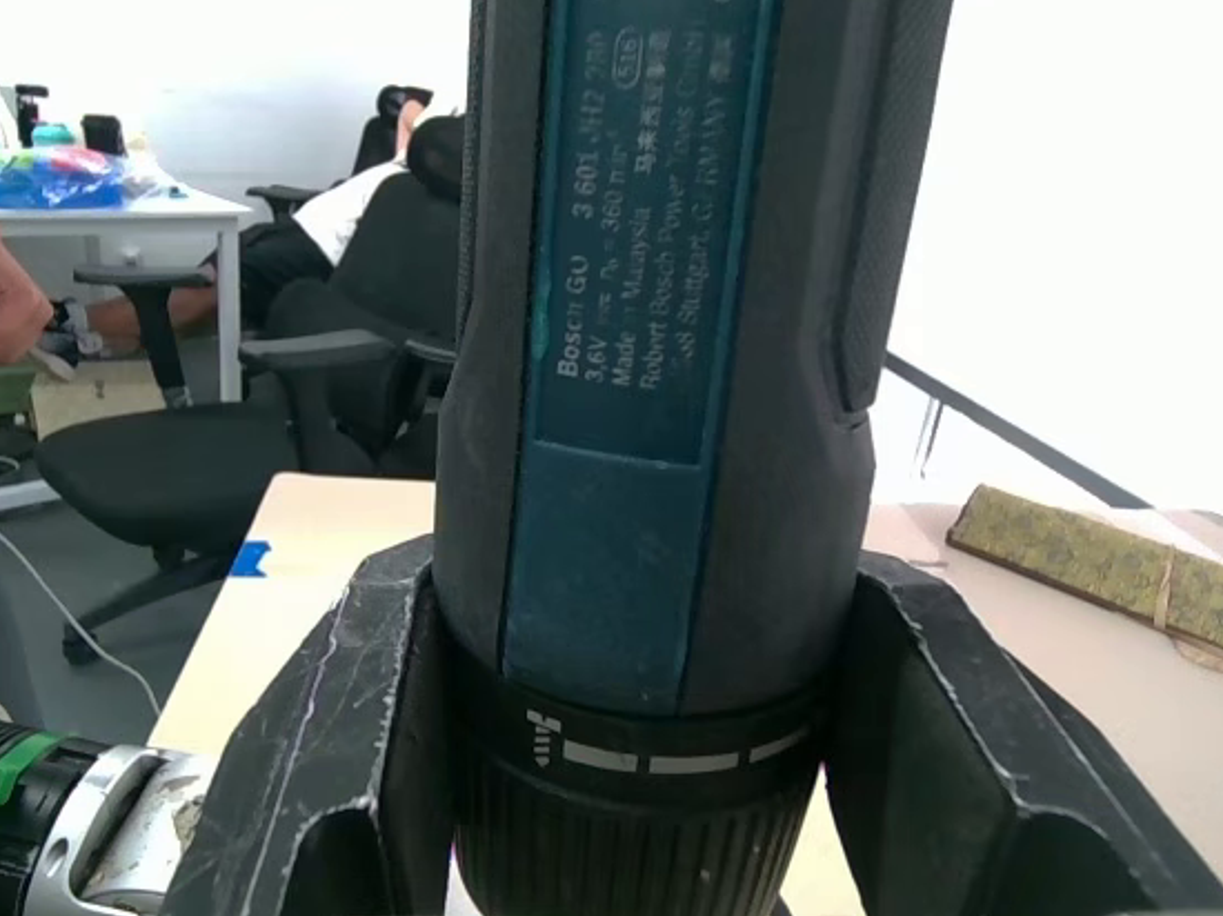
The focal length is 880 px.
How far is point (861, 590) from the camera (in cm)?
7.8
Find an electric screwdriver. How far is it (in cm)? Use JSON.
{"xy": [692, 196], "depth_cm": 5.8}
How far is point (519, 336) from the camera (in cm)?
6.3
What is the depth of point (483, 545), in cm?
6.8
